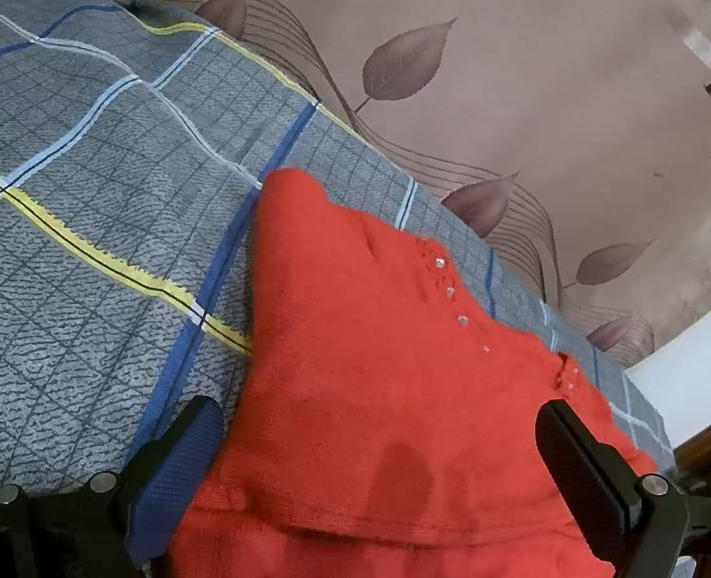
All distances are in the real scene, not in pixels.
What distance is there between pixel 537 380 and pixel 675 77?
0.964 feet

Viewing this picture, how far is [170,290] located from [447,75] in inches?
10.61

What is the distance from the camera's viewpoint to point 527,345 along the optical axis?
298mm

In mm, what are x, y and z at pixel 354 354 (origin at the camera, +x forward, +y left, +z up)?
(144, 0, -24)

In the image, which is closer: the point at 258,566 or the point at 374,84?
the point at 258,566

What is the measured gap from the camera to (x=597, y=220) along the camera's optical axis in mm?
326

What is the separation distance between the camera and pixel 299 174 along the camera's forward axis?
0.19 m

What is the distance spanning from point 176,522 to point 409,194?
0.29m

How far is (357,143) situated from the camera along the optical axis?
0.978 ft

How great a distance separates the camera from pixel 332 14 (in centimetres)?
25.1

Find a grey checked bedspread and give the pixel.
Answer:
(28, 175)

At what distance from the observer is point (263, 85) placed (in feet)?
0.84

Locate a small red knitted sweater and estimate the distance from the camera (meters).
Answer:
(377, 366), 0.148 meters

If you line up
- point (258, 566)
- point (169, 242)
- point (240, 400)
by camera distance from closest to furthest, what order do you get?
point (258, 566) → point (240, 400) → point (169, 242)

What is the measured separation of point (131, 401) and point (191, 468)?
3.0 cm

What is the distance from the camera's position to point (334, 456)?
11.6 cm

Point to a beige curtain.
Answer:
[504, 16]

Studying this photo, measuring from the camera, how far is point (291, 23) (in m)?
0.26

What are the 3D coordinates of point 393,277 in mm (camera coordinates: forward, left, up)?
(222, -21, 7)

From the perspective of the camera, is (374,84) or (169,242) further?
(374,84)
